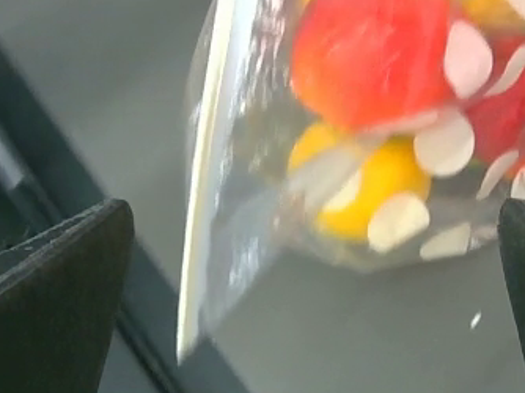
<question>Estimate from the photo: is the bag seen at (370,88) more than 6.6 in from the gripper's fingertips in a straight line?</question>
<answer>No.</answer>
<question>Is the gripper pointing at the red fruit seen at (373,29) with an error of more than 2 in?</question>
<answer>No.</answer>
